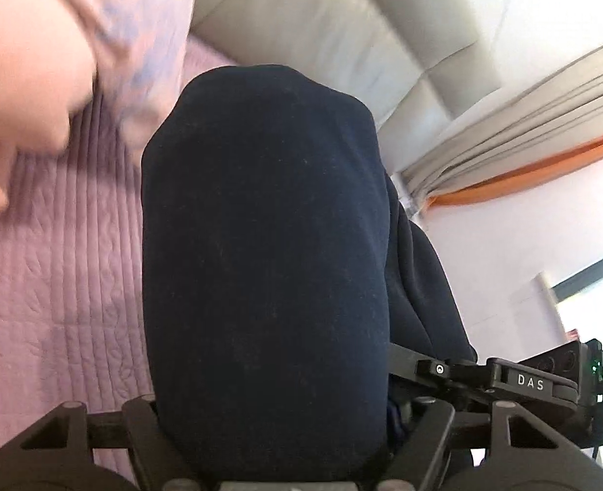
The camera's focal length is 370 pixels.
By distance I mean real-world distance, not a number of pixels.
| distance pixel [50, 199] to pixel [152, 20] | 16.8cm. |
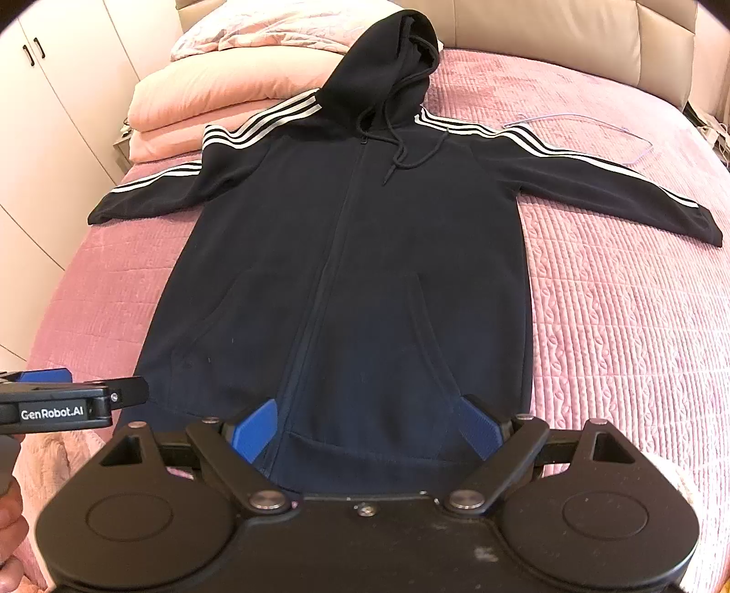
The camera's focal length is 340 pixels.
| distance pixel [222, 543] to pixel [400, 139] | 57.3cm. |
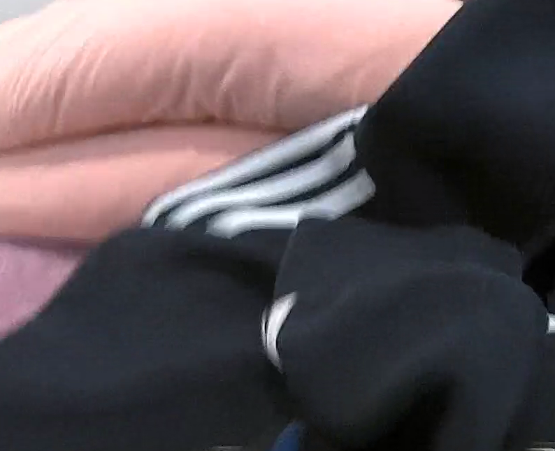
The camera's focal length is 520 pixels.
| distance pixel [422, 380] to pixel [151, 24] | 31.2cm. |
